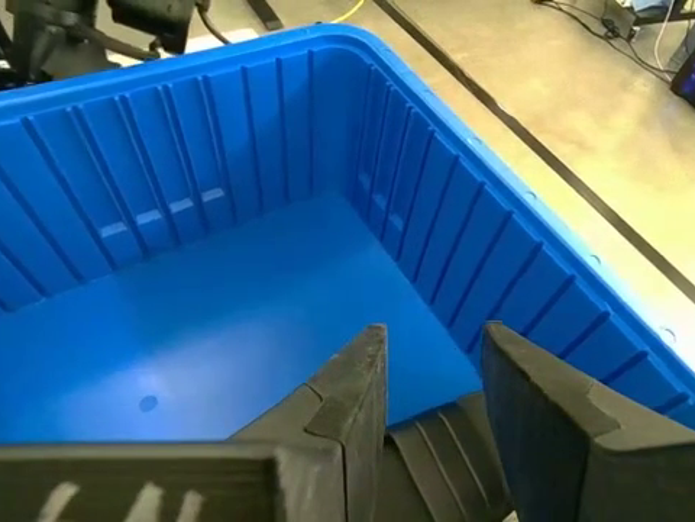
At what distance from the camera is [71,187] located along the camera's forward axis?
40.2 cm

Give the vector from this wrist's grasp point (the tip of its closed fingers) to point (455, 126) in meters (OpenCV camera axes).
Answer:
(0.063, -0.123, 0.253)

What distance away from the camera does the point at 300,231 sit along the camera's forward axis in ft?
1.784

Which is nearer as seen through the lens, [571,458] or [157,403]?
[571,458]

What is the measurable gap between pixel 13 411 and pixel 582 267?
1.516ft

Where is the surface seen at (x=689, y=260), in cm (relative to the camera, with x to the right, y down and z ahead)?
(130.6, -0.3, 166.0)

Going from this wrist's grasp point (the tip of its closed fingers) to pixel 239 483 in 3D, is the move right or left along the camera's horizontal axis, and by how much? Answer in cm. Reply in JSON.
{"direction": "left", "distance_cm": 3.0}

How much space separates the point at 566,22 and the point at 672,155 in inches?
45.15

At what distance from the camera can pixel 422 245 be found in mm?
458

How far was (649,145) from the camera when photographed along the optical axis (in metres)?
2.050

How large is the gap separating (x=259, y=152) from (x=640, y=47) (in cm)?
300.9

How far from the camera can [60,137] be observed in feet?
1.210

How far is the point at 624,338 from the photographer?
0.279 meters

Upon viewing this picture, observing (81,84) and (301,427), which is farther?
(81,84)

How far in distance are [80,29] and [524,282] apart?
43.1 cm

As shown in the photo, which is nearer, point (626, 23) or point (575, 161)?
point (575, 161)

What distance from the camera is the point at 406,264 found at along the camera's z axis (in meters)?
0.503

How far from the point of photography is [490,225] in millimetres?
354

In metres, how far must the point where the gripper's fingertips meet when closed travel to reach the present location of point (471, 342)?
0.357

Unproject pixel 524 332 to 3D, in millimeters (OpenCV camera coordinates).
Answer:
(143, 58, 364)

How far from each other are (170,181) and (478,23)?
8.579ft

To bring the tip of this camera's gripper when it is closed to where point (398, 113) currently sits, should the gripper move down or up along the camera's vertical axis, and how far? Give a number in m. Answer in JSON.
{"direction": "up", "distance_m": 0.147}

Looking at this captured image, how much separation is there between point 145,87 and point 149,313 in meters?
0.212

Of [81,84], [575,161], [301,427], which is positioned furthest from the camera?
[575,161]

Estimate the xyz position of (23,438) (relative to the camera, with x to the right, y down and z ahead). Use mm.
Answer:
(-260, 143, 405)

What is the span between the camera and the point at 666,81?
2392 millimetres

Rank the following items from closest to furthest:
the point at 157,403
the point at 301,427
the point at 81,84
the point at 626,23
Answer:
the point at 301,427 < the point at 81,84 < the point at 157,403 < the point at 626,23
